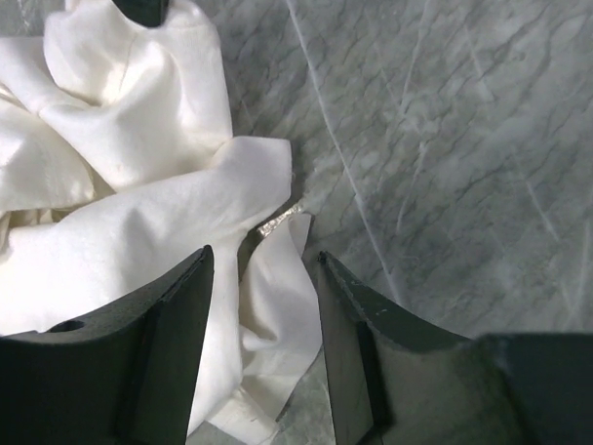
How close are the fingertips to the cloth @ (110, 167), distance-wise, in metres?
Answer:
0.079 m.
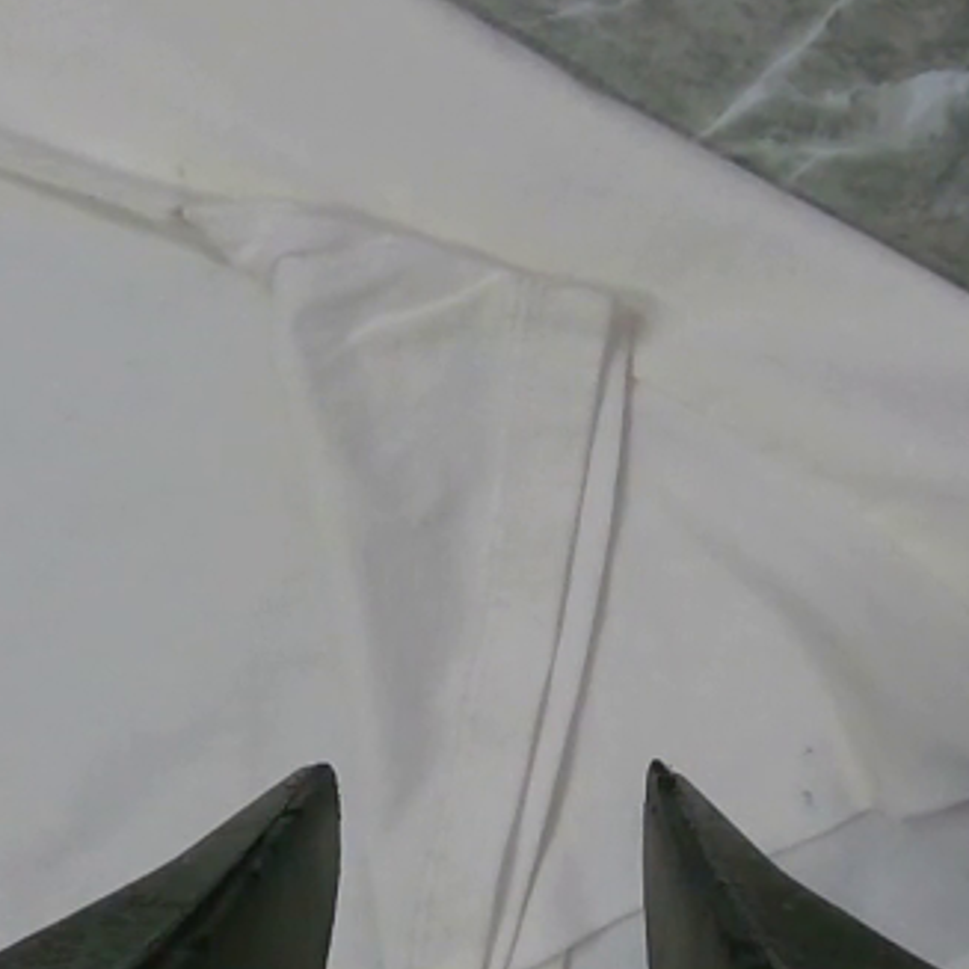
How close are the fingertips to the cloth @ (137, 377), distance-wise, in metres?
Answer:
0.188 m.
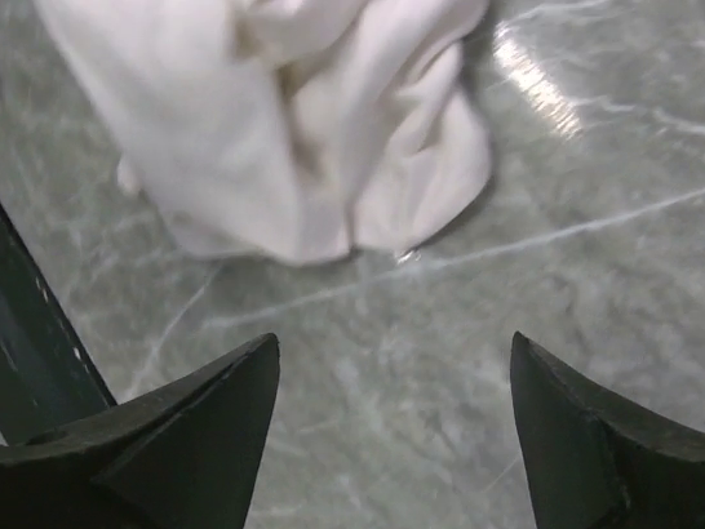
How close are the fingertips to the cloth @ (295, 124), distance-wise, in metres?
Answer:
0.162 m.
